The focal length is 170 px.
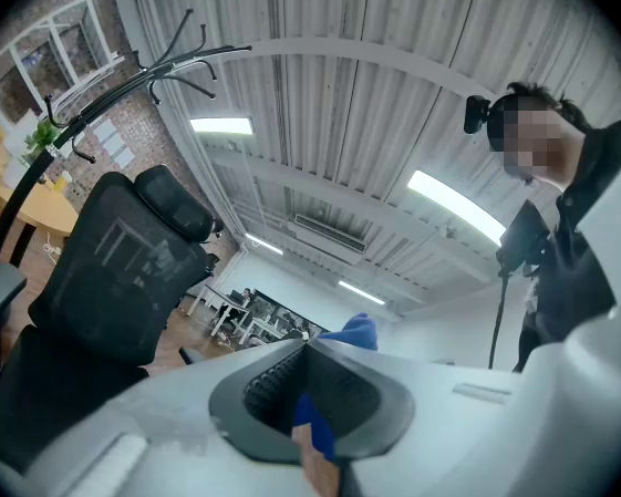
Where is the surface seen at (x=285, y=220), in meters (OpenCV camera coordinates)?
(-0.517, -0.569, 3.357)

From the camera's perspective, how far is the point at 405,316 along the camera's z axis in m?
3.989

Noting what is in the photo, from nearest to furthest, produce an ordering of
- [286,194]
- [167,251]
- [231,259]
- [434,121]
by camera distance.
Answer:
[167,251] < [434,121] < [286,194] < [231,259]

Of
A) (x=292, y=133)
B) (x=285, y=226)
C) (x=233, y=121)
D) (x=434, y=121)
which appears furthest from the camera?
(x=285, y=226)

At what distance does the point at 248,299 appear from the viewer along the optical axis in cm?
368.2

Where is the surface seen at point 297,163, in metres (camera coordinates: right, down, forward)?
(-0.190, -1.282, 2.345)

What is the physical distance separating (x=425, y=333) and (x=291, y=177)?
12.934 ft

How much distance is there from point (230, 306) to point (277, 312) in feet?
4.841

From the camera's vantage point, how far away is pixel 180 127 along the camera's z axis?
2030 mm

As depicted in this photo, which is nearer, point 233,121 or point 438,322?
point 233,121

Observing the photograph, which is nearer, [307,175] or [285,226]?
[307,175]

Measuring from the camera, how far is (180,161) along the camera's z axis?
243.9 centimetres

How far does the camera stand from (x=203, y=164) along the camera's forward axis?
2609 millimetres

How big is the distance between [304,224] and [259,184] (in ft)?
3.890

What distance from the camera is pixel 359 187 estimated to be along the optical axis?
2245 mm

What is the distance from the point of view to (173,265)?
0.503 m

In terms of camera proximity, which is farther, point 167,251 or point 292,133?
point 292,133

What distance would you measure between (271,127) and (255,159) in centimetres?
70.6

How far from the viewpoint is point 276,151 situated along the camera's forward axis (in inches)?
90.33

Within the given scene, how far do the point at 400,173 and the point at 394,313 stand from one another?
3.757 m

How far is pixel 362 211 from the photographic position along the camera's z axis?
7.551 feet

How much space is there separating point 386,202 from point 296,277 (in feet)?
10.185

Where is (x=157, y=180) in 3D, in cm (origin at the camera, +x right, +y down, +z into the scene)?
(-51.9, -23.7, 42.4)
